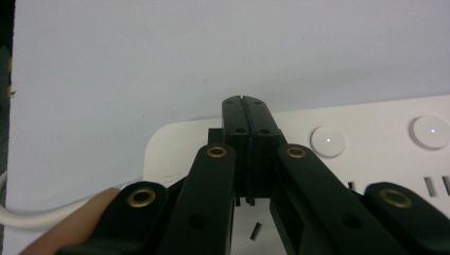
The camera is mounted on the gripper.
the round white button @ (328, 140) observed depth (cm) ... 10.9
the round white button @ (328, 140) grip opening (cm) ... 1.6
